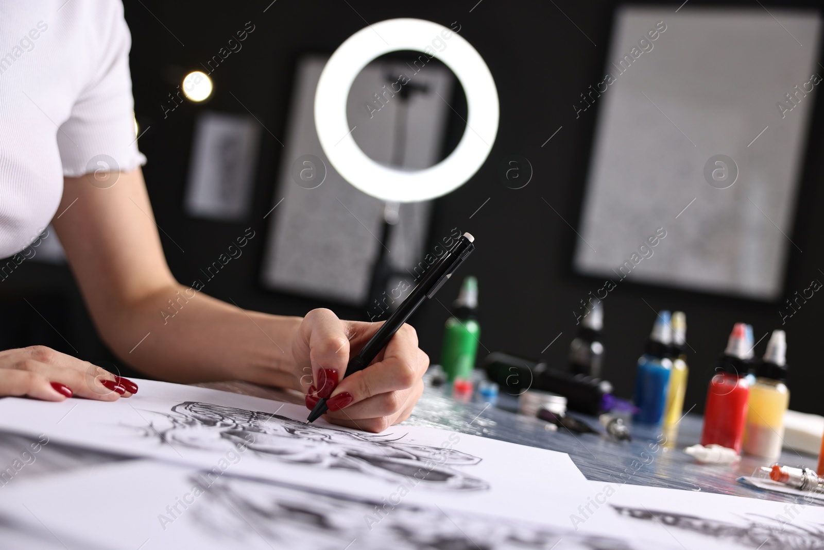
Camera distance of the blue ink bottle at pixel (654, 372) in millimeters? Roughly is fine.
The depth is 816 mm.
Say whether the yellow ink bottle at pixel (769, 401) is located less than 400 mm from the camera that shot this.
No
How far is the illuminated ring lamp at pixel (343, 133) from me, looking through this camera in millimeters? Roughly is fine.
Roughly 1241 mm.
